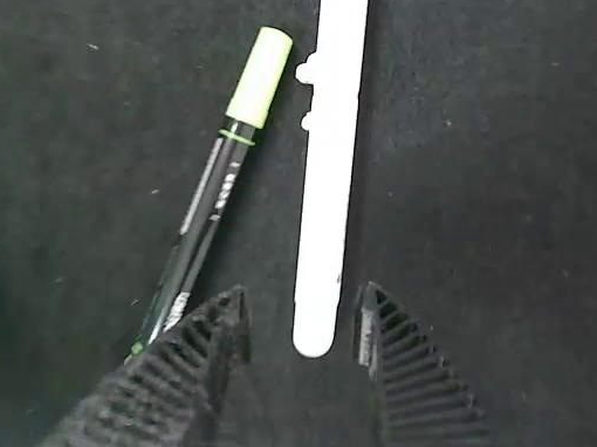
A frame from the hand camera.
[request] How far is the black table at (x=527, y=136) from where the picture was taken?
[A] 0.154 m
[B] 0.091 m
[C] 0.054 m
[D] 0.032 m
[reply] A
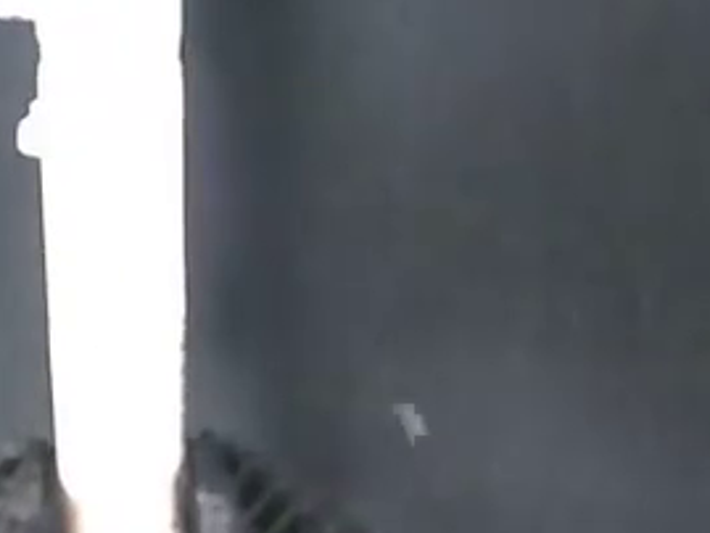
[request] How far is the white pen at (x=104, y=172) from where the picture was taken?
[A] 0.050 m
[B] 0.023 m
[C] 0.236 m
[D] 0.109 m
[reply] D
